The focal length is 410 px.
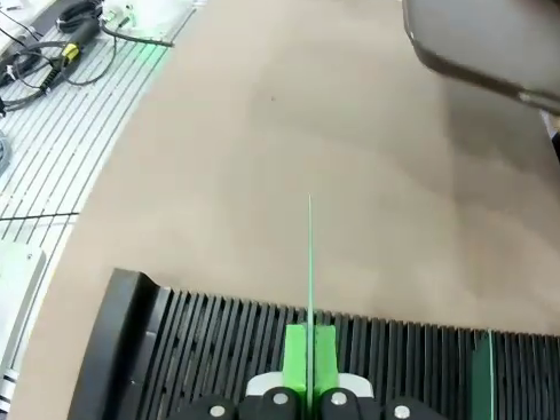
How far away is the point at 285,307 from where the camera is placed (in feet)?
1.138

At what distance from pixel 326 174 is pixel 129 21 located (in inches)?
28.58

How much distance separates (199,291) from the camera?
37.5cm

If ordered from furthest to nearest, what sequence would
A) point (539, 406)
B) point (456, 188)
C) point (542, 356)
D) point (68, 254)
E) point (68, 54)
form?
1. point (68, 54)
2. point (456, 188)
3. point (68, 254)
4. point (542, 356)
5. point (539, 406)

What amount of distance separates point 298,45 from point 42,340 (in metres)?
0.543

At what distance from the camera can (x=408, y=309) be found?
0.363 meters

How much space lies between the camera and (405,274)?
1.262ft

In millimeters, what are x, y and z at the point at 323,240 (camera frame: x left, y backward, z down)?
(-43, -407, 31)

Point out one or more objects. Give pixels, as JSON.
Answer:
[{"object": "green board", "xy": [310, 285]}]

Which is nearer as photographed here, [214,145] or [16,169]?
[214,145]

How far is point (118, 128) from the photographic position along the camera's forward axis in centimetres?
70.1

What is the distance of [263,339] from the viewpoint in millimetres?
330

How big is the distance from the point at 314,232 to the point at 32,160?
574 millimetres

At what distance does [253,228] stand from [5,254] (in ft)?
1.395

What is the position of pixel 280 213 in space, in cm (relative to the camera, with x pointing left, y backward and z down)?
(0.0, -42.7, 0.3)

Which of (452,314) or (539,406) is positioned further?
(452,314)

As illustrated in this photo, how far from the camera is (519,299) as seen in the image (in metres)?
0.365

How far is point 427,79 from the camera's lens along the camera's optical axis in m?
0.574
